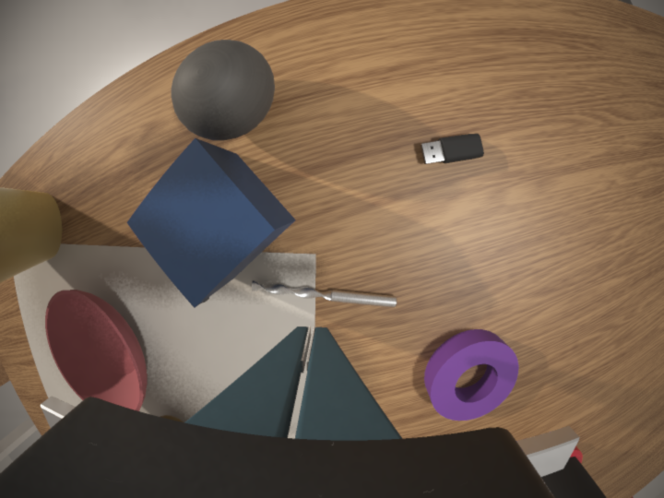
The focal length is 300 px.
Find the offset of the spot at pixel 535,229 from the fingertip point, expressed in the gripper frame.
Right: 14.5 cm, up: 4.2 cm and forward: 5.4 cm
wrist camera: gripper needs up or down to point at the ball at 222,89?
Up
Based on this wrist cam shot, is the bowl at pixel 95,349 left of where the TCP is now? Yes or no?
Yes
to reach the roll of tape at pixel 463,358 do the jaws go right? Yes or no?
Yes
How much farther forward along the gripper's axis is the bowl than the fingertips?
Approximately 6.1 cm
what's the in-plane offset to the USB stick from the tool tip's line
Right: 7.7 cm and up: 8.8 cm
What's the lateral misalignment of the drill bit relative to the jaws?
Right: 0.6 cm
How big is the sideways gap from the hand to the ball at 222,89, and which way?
Left: 4.1 cm
